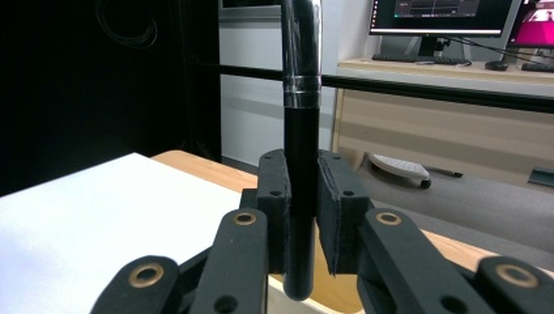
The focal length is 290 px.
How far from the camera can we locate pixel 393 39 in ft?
6.034

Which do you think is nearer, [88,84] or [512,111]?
[512,111]

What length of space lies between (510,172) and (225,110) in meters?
1.490

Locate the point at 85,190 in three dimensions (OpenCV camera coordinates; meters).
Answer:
(-0.299, 0.053, 0.442)

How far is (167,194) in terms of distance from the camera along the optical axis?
440mm

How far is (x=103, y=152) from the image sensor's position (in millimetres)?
1307

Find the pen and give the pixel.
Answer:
(301, 162)

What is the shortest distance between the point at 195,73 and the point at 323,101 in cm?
68.2

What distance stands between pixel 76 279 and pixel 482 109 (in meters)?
1.318

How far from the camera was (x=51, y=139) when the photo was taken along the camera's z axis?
1.123 metres

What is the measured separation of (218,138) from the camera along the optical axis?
1.755 metres

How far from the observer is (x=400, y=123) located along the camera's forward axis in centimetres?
128.4

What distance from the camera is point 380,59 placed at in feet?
4.672

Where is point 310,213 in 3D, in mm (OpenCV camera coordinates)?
(12, 20, 101)

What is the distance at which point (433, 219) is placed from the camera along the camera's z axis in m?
1.449

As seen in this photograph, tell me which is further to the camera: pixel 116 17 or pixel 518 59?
pixel 518 59

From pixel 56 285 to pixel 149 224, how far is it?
112mm

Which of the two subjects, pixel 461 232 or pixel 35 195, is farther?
pixel 461 232
